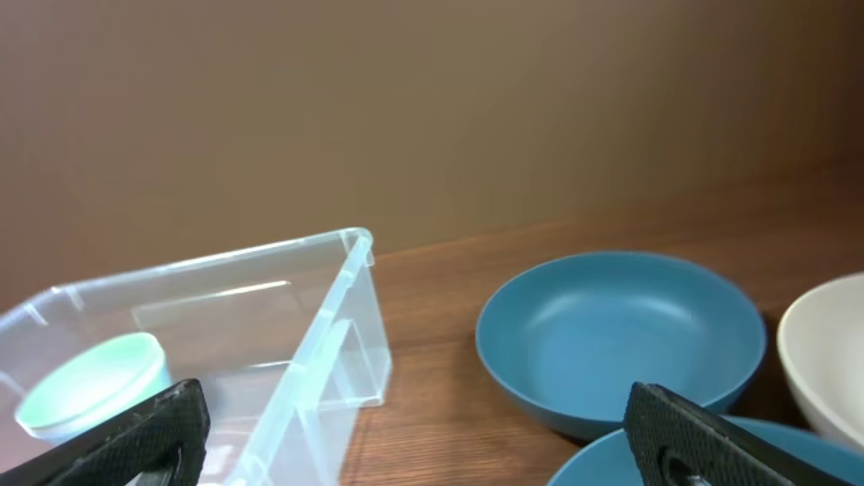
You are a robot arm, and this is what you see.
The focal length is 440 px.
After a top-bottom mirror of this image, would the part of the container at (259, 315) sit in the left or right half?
left
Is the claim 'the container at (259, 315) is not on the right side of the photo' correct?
yes
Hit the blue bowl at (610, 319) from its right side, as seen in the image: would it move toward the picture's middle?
yes
